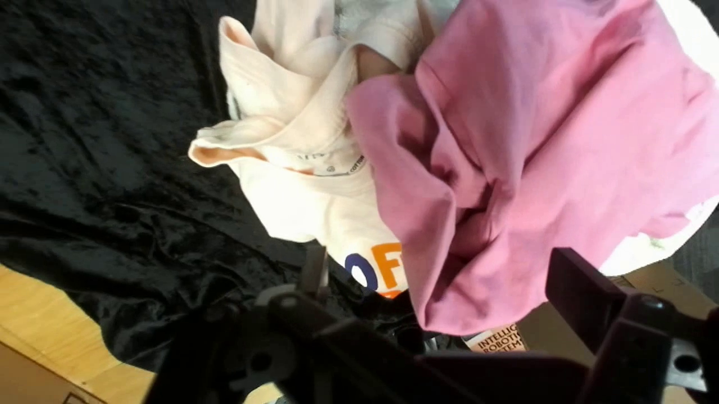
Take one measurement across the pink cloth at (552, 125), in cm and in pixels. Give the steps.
True span ≈ 18.9 cm
Opposite edges: (383, 219), (683, 53)
Span in the image = √((683 - 383)² + (219 - 53)²) = 343 px
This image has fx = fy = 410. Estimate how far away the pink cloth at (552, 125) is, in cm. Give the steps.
Depth = focal length · true span / span in the image = 410 · 18.9 / 343 = 22.6 cm
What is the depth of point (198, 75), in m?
0.334
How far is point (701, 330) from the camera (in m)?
0.111
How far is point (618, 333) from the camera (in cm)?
9.4
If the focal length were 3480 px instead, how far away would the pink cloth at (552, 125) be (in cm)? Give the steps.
Depth = focal length · true span / span in the image = 3480 · 18.9 / 343 = 191.8 cm
